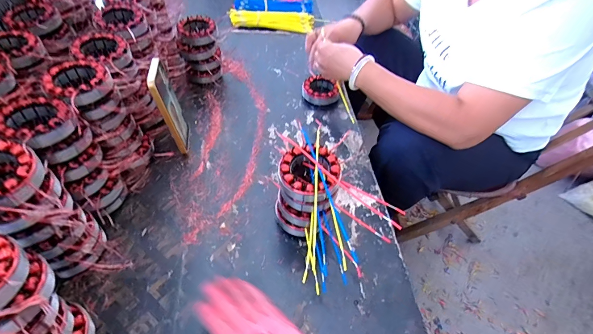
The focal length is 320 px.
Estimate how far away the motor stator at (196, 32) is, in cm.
71.1
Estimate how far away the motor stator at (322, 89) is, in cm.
75.5
